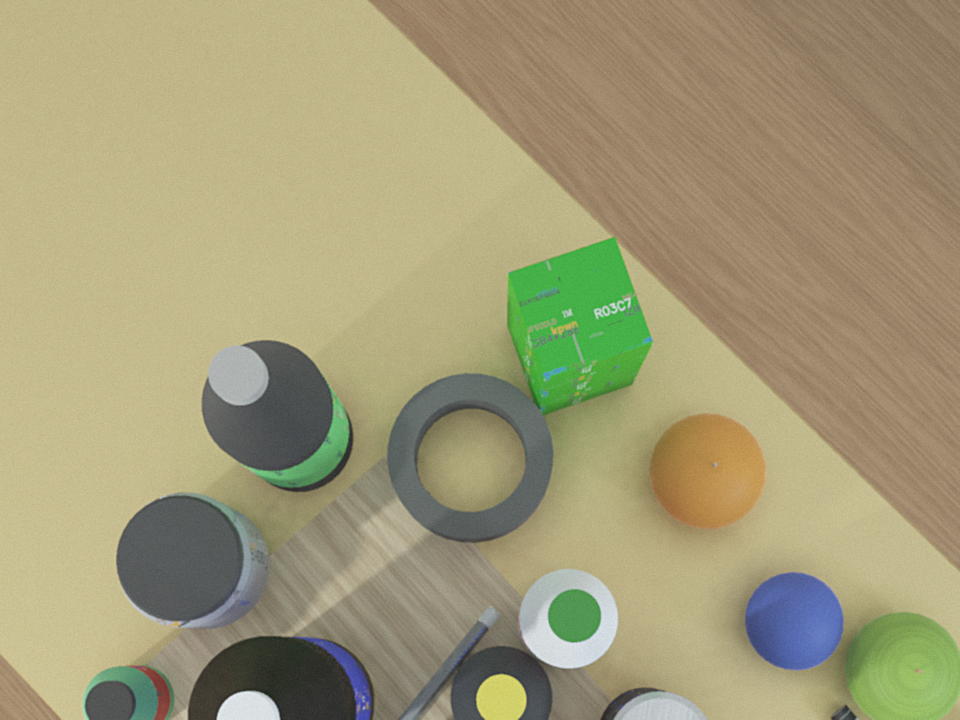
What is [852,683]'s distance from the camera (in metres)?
1.17

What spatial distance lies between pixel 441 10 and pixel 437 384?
2.879 feet

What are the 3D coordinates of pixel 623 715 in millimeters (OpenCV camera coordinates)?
(88, 219, 1093)

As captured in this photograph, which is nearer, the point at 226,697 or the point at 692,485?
the point at 226,697

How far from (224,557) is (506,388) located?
0.22 m

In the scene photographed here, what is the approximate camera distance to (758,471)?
1.18 m

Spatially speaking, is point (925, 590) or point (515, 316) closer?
point (515, 316)

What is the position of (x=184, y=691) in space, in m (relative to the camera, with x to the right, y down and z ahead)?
(-0.203, 0.228, 1.218)

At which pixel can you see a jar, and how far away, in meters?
(192, 562), 1.113 meters

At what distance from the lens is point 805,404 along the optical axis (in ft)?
6.25

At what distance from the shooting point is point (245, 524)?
115.9 cm

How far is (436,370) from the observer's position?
125.2 cm

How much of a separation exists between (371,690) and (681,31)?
1017 mm

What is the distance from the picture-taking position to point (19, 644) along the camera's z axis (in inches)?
48.23

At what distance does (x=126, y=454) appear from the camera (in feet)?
4.08

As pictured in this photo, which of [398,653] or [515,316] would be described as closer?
[515,316]

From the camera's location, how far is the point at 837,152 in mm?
1948

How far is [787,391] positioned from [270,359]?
38.94 inches
